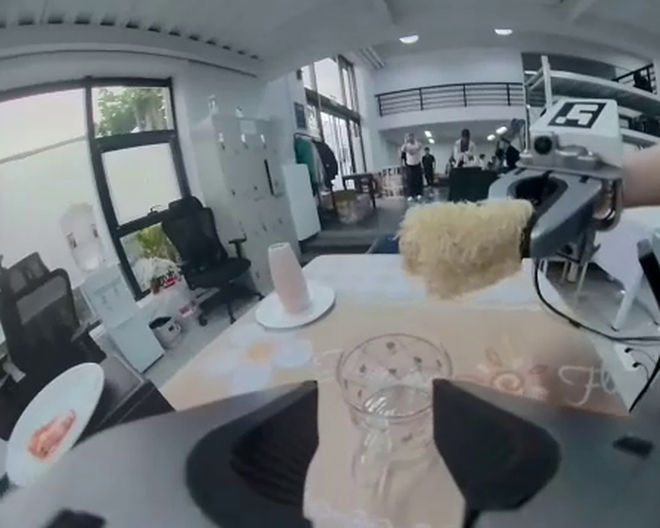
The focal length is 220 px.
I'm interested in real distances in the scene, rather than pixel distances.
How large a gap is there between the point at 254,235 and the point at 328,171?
1.758 m

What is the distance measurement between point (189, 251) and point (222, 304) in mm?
623

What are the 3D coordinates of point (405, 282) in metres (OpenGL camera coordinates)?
(0.155, -0.038, -0.440)

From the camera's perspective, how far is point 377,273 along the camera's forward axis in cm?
50.4

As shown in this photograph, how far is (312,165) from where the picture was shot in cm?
313.2

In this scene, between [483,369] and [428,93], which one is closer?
[483,369]

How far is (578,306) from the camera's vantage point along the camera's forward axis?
3.308 ft

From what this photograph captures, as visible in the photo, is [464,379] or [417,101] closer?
[464,379]

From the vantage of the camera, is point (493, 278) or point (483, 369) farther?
point (483, 369)

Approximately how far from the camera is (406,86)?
4323 mm

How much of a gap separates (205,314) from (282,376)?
7.110ft

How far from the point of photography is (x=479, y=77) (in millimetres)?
3445

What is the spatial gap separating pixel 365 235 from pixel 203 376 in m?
2.551

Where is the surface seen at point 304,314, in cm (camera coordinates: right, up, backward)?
(-4.6, -9.1, -39.9)

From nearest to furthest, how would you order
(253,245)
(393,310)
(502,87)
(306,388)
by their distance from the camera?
1. (306,388)
2. (393,310)
3. (253,245)
4. (502,87)

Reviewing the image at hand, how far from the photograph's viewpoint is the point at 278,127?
8.490ft

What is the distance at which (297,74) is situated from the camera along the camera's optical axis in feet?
10.562

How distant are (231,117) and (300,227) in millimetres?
1509

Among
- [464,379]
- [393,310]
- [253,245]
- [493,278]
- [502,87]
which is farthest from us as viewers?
[502,87]

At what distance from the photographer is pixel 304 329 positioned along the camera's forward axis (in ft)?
1.197

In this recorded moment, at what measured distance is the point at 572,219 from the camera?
9.3 cm

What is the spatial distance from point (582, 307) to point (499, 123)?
15.913 feet

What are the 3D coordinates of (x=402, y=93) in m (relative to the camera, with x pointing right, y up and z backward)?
(1.543, 4.125, -4.405)
